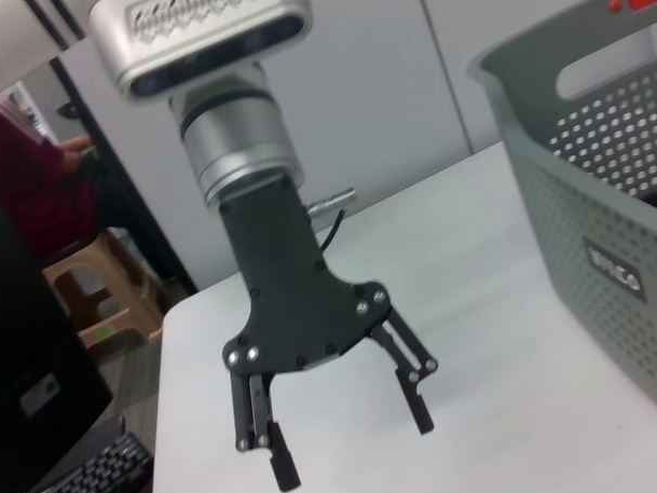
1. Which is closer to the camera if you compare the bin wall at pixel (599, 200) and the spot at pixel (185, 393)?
the bin wall at pixel (599, 200)
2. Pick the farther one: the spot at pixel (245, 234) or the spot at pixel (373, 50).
the spot at pixel (373, 50)
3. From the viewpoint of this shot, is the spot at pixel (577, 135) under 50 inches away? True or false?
true
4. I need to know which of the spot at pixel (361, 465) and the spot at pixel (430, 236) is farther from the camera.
the spot at pixel (430, 236)
